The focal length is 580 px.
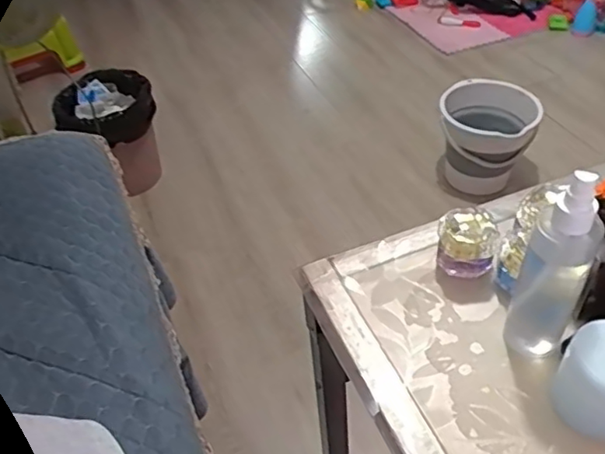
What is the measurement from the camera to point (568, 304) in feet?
1.45

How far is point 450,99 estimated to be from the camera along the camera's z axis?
5.141ft

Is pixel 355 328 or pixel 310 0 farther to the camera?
pixel 310 0

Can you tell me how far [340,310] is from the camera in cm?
52.2

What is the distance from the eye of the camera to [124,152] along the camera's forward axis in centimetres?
138.3

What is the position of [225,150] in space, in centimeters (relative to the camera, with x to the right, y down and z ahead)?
(-20.9, -20.6, 156.1)

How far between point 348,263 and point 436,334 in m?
0.11

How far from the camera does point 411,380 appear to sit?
47.0 centimetres

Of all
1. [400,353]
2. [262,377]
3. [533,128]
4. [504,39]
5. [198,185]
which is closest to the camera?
[400,353]

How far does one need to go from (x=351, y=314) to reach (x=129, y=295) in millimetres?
412

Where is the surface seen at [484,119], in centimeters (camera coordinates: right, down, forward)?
(47.4, -28.0, 150.6)

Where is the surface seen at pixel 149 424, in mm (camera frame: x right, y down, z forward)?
(-182, 235, 690)

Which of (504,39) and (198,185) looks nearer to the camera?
(198,185)

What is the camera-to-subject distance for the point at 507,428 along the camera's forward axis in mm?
438

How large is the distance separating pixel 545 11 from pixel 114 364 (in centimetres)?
218.5

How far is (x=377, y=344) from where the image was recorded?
0.50 meters

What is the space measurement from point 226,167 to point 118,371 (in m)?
0.93

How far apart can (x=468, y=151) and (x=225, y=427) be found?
36.07 inches

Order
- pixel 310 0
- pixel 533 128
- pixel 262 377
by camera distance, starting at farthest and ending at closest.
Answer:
pixel 310 0 → pixel 533 128 → pixel 262 377

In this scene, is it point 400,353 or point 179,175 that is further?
point 179,175

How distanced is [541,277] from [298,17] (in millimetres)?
2427

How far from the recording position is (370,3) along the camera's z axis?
2.30 m

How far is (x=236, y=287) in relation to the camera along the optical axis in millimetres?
1352
